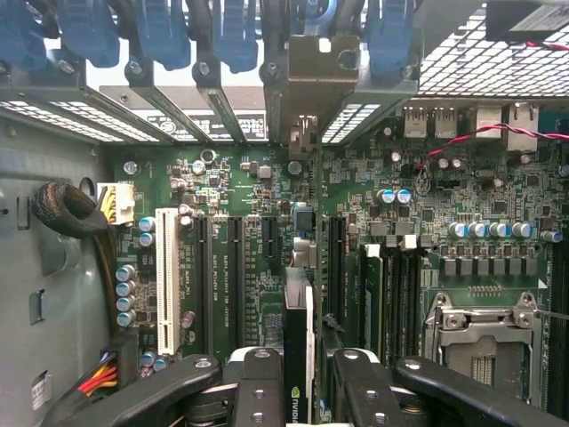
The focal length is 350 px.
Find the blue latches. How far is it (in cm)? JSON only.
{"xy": [222, 36], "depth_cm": 9.2}
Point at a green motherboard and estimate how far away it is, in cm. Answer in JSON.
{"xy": [239, 196], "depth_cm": 21.5}
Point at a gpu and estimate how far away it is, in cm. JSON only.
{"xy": [300, 315], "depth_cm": 12.3}
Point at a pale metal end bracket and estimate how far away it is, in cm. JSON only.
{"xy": [311, 79], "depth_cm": 10.2}
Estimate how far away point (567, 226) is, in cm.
21.9
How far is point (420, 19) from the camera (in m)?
0.098
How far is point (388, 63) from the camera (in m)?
0.099
